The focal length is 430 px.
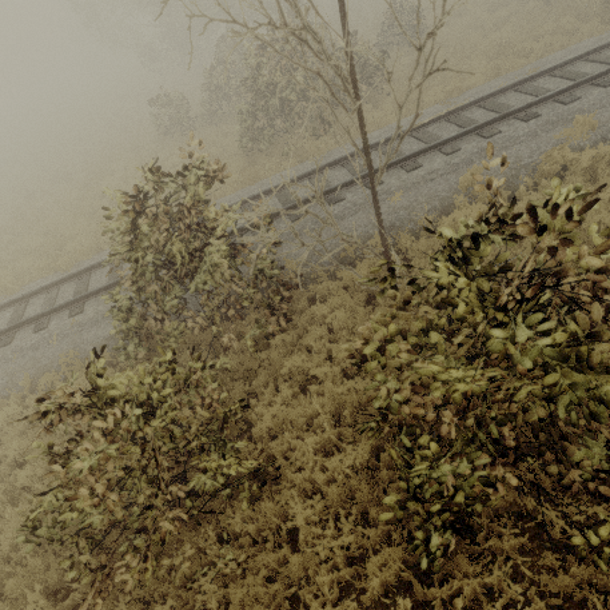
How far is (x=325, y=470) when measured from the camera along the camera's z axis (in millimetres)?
5807

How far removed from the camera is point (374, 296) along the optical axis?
350 inches

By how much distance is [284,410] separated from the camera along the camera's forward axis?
21.6 ft

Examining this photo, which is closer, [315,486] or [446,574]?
[446,574]

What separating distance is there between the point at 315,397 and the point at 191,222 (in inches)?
174

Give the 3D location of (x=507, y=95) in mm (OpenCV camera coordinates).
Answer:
(5597, -5722, 12741)

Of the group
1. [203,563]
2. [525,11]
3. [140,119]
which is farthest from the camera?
[140,119]

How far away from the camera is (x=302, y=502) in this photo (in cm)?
564

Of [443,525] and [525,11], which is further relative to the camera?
[525,11]

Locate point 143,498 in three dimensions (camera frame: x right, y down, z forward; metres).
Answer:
(-1.73, 2.07, 4.31)

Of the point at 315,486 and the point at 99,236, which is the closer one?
the point at 315,486

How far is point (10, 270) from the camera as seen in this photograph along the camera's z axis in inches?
576

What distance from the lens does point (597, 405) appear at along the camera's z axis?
2968mm

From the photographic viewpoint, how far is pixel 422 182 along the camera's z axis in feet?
35.1

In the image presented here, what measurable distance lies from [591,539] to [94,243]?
1505 cm

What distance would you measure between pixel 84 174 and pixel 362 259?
1864 centimetres

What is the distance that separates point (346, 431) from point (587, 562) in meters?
3.06

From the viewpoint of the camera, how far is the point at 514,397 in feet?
10.8

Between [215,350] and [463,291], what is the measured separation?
6.07 metres

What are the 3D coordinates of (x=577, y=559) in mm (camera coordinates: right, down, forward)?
(2764, 2607, 4221)

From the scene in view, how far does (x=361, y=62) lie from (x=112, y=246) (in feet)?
41.1

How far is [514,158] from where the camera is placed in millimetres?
10364

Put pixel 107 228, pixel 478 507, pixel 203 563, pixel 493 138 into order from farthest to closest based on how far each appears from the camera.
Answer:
pixel 493 138, pixel 107 228, pixel 203 563, pixel 478 507
